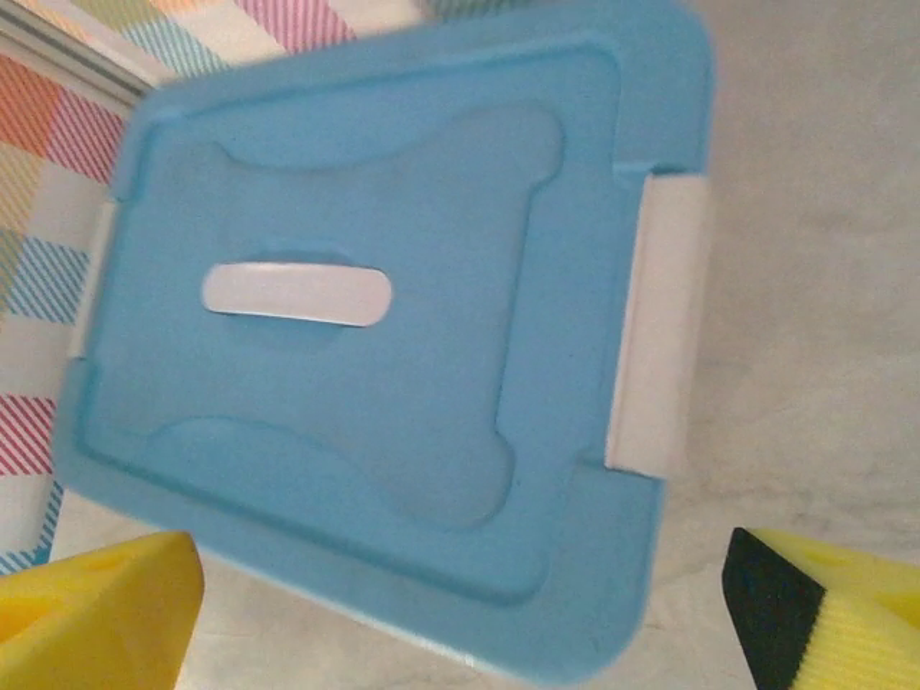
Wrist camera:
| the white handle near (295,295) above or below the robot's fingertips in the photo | above |
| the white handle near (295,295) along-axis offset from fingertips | 6.3 in |
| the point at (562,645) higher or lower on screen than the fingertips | lower |
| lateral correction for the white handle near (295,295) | left |
